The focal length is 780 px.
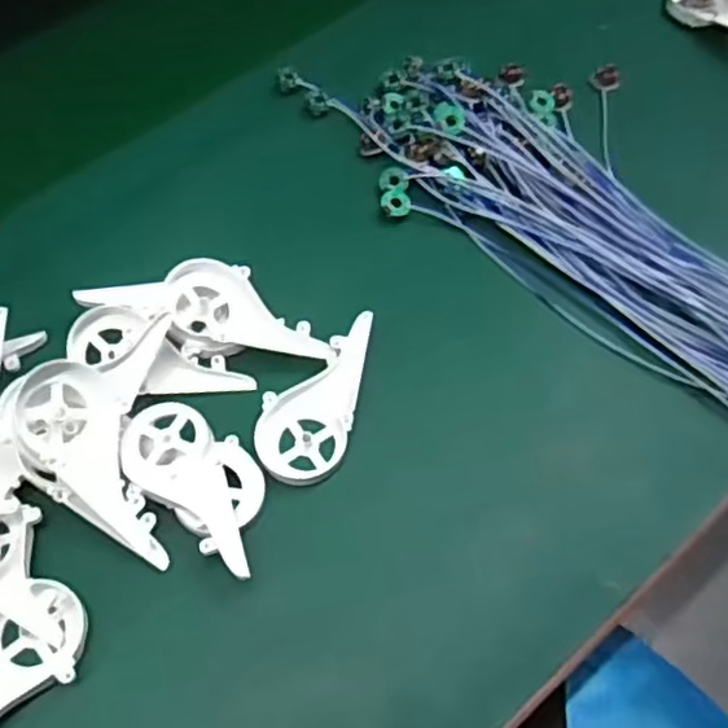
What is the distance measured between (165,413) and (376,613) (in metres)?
0.138

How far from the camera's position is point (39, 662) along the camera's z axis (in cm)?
33.2

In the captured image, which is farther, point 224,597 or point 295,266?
point 295,266

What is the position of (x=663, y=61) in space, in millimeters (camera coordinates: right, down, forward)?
(211, -212, 573)

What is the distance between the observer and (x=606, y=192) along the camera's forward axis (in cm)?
46.7

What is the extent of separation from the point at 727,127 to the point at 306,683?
473 mm

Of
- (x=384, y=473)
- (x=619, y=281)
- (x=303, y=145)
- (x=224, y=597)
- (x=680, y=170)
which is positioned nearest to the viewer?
(x=224, y=597)

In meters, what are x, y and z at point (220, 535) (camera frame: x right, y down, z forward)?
(-0.064, 0.078, 0.343)

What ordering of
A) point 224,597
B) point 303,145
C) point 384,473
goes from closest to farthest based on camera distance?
point 224,597
point 384,473
point 303,145

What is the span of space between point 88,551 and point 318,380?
0.455ft

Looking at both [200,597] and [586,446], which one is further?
[586,446]

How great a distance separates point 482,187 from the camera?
0.466m

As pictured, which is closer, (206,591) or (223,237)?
(206,591)

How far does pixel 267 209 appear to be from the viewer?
0.479 m

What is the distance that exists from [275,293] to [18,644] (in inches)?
9.17

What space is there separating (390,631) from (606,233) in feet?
0.835

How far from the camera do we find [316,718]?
1.068 feet

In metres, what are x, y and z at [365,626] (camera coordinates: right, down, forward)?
(0.001, 0.120, 0.348)

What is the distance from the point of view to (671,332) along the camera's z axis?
0.422 metres

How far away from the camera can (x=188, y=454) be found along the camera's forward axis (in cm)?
35.9

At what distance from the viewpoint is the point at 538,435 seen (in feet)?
1.368

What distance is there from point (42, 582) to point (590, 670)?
37.0 cm

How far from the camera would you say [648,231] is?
45.3 cm
